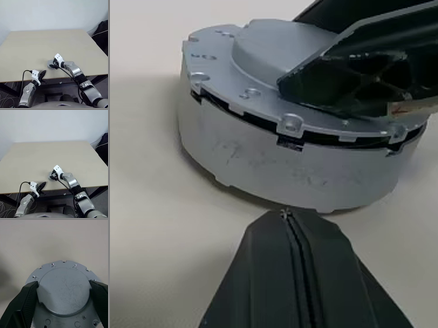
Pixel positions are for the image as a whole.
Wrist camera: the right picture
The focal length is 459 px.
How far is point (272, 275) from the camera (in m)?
0.067
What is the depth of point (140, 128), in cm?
17.4
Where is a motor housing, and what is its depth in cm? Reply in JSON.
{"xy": [283, 169], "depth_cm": 14.1}
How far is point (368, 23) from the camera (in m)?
0.118
